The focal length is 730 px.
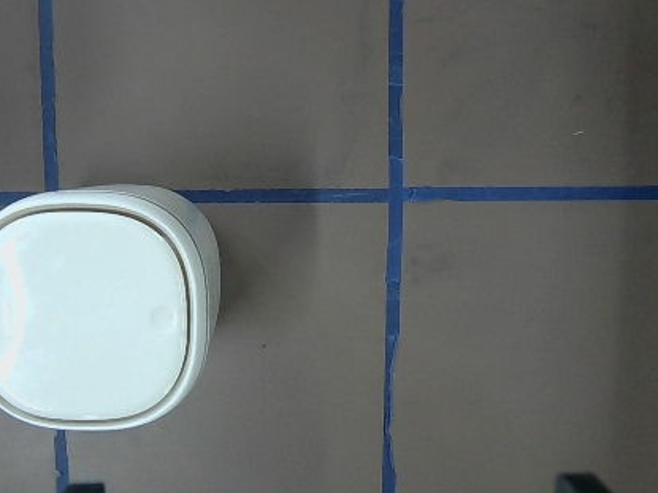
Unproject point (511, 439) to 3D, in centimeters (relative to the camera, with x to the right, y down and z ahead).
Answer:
(13.2, 14.0, 54.7)

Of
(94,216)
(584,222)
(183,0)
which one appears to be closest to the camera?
(94,216)

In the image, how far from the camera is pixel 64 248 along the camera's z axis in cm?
37.7

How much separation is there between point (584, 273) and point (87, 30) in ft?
1.258

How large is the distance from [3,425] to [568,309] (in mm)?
419

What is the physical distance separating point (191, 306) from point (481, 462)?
0.274 meters

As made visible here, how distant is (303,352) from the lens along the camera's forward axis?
0.531 meters

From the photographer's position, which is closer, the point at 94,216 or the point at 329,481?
the point at 94,216

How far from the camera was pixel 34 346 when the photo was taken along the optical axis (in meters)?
0.385

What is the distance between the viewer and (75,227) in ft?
1.229

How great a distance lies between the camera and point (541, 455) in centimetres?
54.9

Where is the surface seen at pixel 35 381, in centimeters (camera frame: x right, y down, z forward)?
(-15.8, 7.3, 38.8)

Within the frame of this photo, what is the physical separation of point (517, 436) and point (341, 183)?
0.738ft

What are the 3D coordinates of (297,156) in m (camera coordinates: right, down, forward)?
(-0.022, -0.063, 0.508)

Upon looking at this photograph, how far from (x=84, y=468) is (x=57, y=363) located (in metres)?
0.189

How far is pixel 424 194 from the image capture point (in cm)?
51.6

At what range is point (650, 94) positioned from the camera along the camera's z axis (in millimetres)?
509

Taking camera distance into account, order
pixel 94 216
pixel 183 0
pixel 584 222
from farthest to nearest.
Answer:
pixel 584 222
pixel 183 0
pixel 94 216

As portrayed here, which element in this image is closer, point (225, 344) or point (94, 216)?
point (94, 216)

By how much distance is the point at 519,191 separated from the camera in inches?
20.37

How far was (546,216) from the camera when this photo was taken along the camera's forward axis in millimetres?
521

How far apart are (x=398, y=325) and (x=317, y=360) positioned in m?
0.063

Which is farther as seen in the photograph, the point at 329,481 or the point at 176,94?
the point at 329,481
